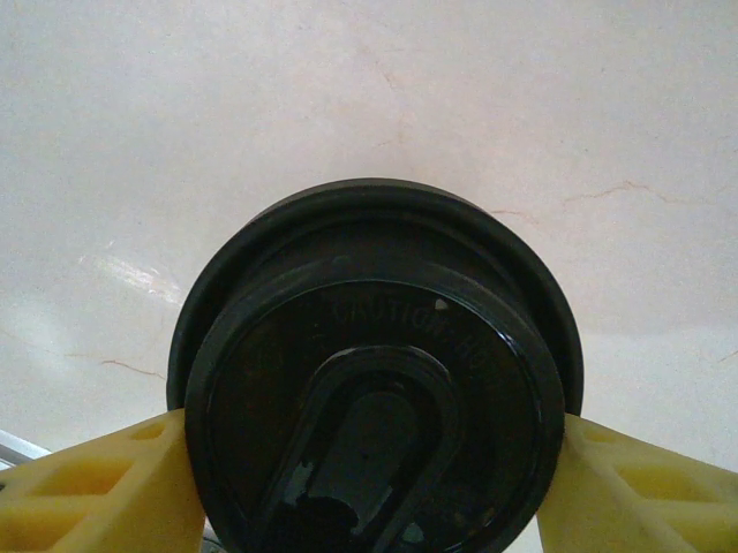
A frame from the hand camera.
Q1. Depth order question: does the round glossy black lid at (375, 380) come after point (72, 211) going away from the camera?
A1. No.

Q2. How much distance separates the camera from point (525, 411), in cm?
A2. 8.0 cm, roughly.

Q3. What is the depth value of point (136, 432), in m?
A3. Approximately 0.081 m.

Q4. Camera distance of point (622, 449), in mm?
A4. About 75 mm.

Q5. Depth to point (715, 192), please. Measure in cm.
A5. The depth is 20.8 cm.

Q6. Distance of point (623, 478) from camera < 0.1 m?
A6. Yes.

